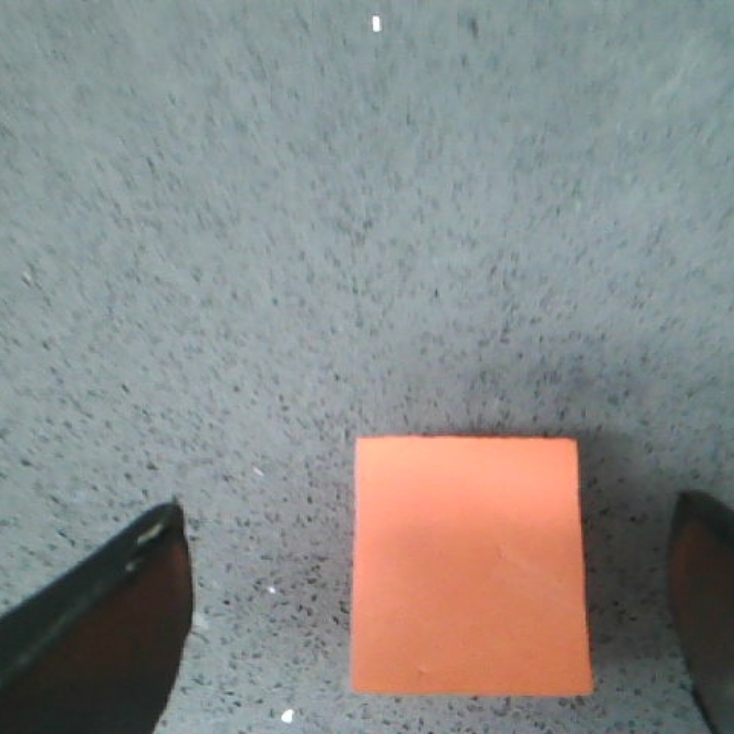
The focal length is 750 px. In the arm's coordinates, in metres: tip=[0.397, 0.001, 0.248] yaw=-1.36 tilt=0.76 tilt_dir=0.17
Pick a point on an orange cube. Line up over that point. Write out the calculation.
Orange cube: pixel (468, 597)
Spot straight below the gripper: (434, 599)
Error right in the picture ≈ 0.008 m
Error up in the picture ≈ 0.000 m
Picture right, in the arm's axes = (cos(yaw), sin(yaw)) = (cos(-1.36), sin(-1.36)) = (0.209, -0.978)
Picture up, in the arm's axes = (-sin(yaw), cos(yaw)) = (0.978, 0.209)
Move = error right × picture right + error up × picture up = 0.008 × (0.209, -0.978) + 0.000 × (0.978, 0.209) = (0.002, -0.008) m
Target = tip + move = (0.397, 0.001) + (0.002, -0.008) = (0.399, -0.007) m
Distance to move = √(0.002² + (-0.008)²) = 0.008 m
Lined up before moving (within 0.02 m)? 0.008 < 0.02, so yes
